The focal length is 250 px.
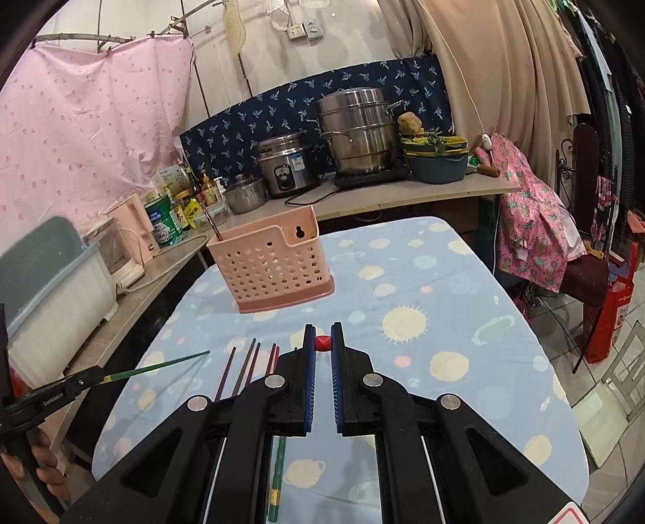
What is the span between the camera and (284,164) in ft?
3.032

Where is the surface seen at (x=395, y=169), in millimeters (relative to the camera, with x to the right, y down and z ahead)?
(259, -366, 827)

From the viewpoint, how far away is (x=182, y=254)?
676 mm

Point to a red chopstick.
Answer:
(323, 344)

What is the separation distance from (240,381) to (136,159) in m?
1.160

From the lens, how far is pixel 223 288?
0.557m

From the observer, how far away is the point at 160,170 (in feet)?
3.321

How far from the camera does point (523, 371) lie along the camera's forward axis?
0.651 ft

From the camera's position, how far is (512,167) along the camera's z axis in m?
0.694

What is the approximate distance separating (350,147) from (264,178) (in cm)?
40.7

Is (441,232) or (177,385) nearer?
(177,385)

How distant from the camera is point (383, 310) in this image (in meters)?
0.359

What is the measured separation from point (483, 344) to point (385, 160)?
29.99 inches

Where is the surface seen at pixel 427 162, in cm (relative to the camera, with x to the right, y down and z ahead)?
(32.9, -34.6, 69.3)

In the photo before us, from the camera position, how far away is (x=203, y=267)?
81.1cm

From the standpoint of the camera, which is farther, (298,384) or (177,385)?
(177,385)

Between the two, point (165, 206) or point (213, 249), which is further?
point (165, 206)

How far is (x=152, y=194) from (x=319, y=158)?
85.8cm
